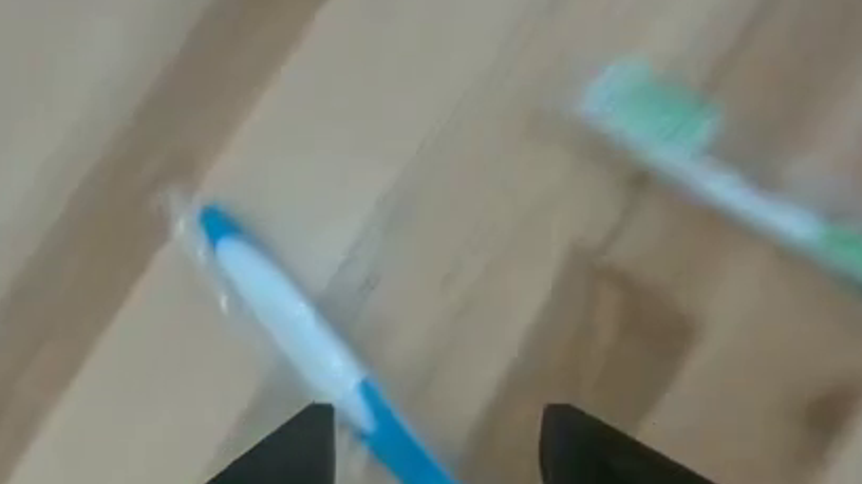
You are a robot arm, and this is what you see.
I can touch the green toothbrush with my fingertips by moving 61 millimeters right, 40 millimeters up and 89 millimeters forward.
